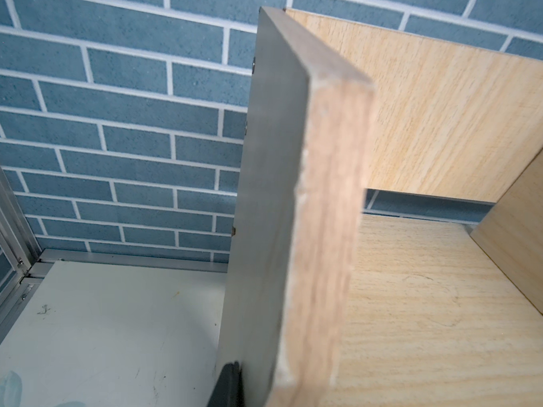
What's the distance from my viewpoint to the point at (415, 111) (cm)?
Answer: about 16.0 cm
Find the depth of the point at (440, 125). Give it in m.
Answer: about 0.162 m
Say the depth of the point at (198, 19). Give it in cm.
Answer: about 28.2 cm
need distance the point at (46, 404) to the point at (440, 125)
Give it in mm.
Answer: about 454 mm
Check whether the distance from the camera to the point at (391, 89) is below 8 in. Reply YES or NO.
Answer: YES
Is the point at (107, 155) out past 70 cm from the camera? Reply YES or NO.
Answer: NO
